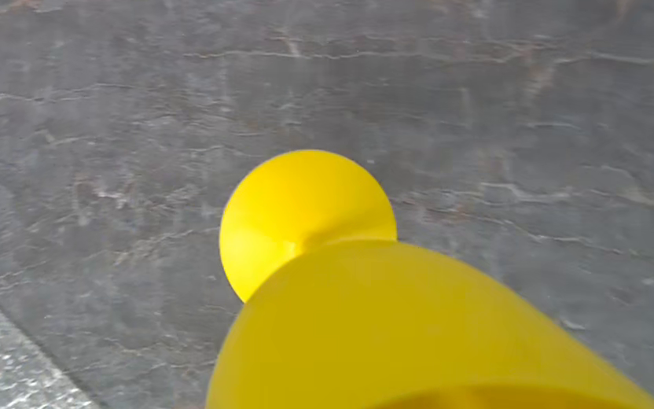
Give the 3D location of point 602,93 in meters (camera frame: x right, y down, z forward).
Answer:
(0.145, -0.058, 0.332)

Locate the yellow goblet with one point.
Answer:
[479,360]

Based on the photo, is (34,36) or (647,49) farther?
(647,49)

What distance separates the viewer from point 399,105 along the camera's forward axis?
32.4 centimetres

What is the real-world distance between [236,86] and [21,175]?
0.481ft

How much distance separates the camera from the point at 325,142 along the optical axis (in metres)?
0.318

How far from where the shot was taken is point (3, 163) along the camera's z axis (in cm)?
30.1

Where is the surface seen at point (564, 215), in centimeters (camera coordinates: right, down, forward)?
(12.1, 0.5, 32.1)

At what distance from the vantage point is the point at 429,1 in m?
0.334

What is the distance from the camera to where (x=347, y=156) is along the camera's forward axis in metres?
0.318

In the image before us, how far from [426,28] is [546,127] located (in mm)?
83

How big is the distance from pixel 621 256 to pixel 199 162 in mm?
229

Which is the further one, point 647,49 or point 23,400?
point 647,49

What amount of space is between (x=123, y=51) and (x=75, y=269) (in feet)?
0.435

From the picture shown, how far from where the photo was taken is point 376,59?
32.8cm

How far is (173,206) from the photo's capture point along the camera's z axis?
306 millimetres

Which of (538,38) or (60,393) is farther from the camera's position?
(538,38)

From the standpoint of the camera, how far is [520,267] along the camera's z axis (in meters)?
0.315
